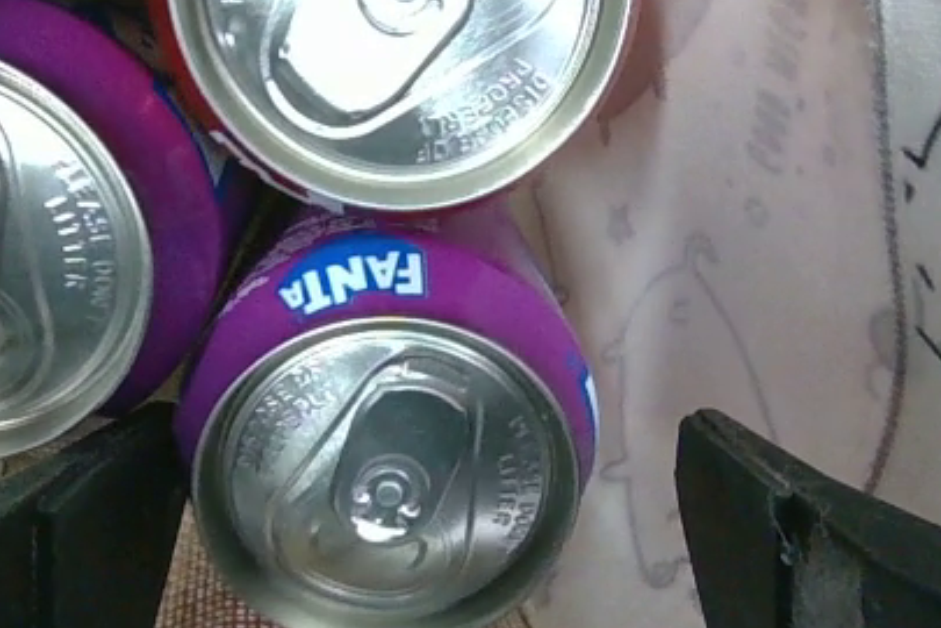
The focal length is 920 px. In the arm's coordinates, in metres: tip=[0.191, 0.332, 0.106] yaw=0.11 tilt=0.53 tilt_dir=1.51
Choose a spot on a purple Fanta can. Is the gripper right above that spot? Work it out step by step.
Purple Fanta can: pixel (386, 417)
Where the gripper would land: (449, 415)
Gap right in the picture ≈ -0.011 m
Gap up in the picture ≈ 0.013 m
Picture right, in the arm's axes = (cos(yaw), sin(yaw)) = (cos(0.11), sin(0.11)) = (0.994, 0.110)
Picture up, in the arm's axes = (-sin(yaw), cos(yaw)) = (-0.110, 0.994)
Move = gap right × picture right + gap up × picture up = -0.011 × (0.994, 0.110) + 0.013 × (-0.110, 0.994) = (-0.012, 0.012) m
New position = tip + move = (0.191, 0.332) + (-0.012, 0.012) = (0.179, 0.344) m
Length of the move = √((-0.012)² + 0.012²) = 0.017 m
Lined up (within 0.02 m)? 0.017 < 0.02, so yes
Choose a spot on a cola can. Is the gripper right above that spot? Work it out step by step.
Cola can: pixel (396, 5)
Where the gripper would land: (449, 415)
Gap right in the picture ≈ -0.009 m
Gap up in the picture ≈ 0.064 m
Picture right, in the arm's axes = (cos(yaw), sin(yaw)) = (cos(0.11), sin(0.11)) = (0.994, 0.110)
Picture up, in the arm's axes = (-sin(yaw), cos(yaw)) = (-0.110, 0.994)
Move = gap right × picture right + gap up × picture up = -0.009 × (0.994, 0.110) + 0.064 × (-0.110, 0.994) = (-0.016, 0.063) m
New position = tip + move = (0.191, 0.332) + (-0.016, 0.063) = (0.175, 0.395) m
Length of the move = √((-0.016)² + 0.063²) = 0.065 m
Lined up (within 0.02 m)? 0.065 ≥ 0.02, so no
